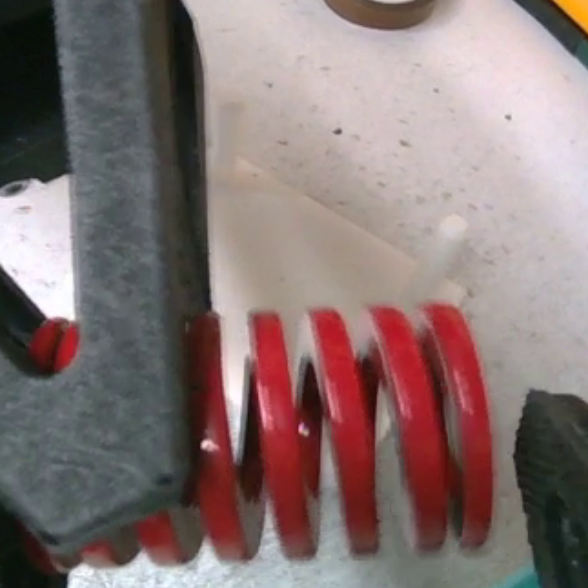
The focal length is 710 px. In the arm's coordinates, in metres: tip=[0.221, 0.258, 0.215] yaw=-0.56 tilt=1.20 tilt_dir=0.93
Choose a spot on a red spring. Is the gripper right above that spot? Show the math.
Red spring: at (228, 496)
Going straight down, the gripper lands at: (289, 437)
Error right in the image ≈ -0.010 m
Error up in the image ≈ -0.013 m
Image right, in the arm's axes = (cos(yaw), sin(yaw)) = (cos(-0.56), sin(-0.56)) = (0.847, -0.531)
Image up, in the arm's axes = (-sin(yaw), cos(yaw)) = (0.531, 0.847)
Move = error right * image right + error up * image up = -0.010 * (0.847, -0.531) + (-0.013) * (0.531, 0.847) = (-0.015, -0.006) m
Target = tip + move = (0.221, 0.258) + (-0.015, -0.006) = (0.206, 0.252) m
Length of the move = sqrt((-0.015)^2 + (-0.006)^2) = 0.016 m
Lined up (within 0.02 m)? 0.016 < 0.02, so yes
